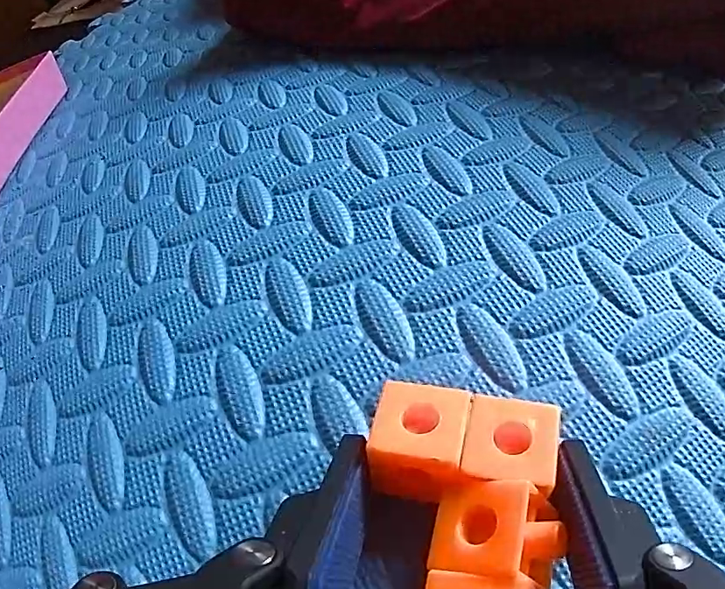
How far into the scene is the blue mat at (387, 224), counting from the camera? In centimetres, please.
17.6cm
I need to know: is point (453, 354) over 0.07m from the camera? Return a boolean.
True
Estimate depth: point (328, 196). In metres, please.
0.188m
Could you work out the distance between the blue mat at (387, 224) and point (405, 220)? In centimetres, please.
0.6cm
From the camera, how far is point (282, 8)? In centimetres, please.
25.1cm
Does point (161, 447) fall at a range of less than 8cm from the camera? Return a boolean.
False
